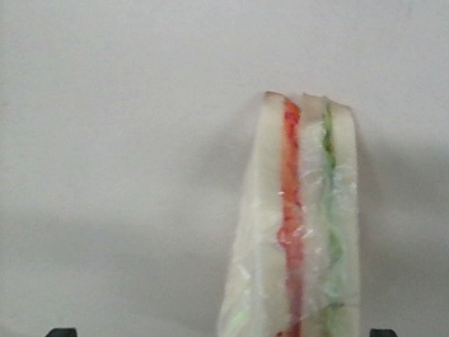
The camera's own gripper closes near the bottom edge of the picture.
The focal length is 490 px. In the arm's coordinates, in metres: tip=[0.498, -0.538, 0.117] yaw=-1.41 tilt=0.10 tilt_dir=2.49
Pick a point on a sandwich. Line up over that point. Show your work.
Sandwich: pixel (298, 274)
Spot straight below the gripper: (247, 257)
Offset right in the picture ~ 0.023 m
Offset up in the picture ~ -0.004 m
Picture right, in the arm's axes = (cos(yaw), sin(yaw)) = (cos(-1.41), sin(-1.41)) = (0.160, -0.987)
Picture up, in the arm's axes = (-sin(yaw), cos(yaw)) = (0.987, 0.160)
Move = offset right * picture right + offset up * picture up = 0.023 * (0.160, -0.987) + (-0.004) * (0.987, 0.160) = (0.000, -0.023) m
Target = tip + move = (0.498, -0.538) + (0.000, -0.023) = (0.498, -0.561) m
Distance to move = sqrt(0.000**2 + (-0.023)**2) = 0.023 m
Lined up before moving (within 0.02 m)? 0.023 >= 0.02, so no
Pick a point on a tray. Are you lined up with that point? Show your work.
Tray: pixel (108, 121)
Spot straight below the gripper: (247, 257)
Offset right in the picture ~ -0.081 m
Offset up in the picture ~ 0.058 m
Picture right, in the arm's axes = (cos(yaw), sin(yaw)) = (cos(-1.41), sin(-1.41)) = (0.160, -0.987)
Picture up, in the arm's axes = (-sin(yaw), cos(yaw)) = (0.987, 0.160)
Move = offset right * picture right + offset up * picture up = -0.081 * (0.160, -0.987) + 0.058 * (0.987, 0.160) = (0.044, 0.089) m
Target = tip + move = (0.498, -0.538) + (0.044, 0.089) = (0.542, -0.449) m
Distance to move = sqrt(0.044**2 + 0.089**2) = 0.099 m
Lined up (within 0.02 m)? 0.099 >= 0.02, so no
